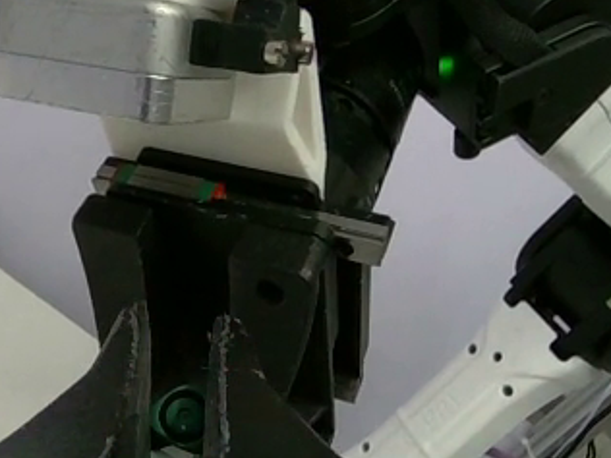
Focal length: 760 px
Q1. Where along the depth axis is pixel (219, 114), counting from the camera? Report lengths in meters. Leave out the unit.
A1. 0.169

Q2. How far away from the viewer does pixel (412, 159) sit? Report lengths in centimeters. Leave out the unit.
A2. 77.7

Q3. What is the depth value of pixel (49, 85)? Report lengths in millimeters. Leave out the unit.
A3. 146

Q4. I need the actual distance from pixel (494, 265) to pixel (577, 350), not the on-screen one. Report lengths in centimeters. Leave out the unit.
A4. 35.6

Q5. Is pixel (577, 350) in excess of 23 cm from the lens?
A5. Yep

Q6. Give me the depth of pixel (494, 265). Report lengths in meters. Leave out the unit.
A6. 0.818

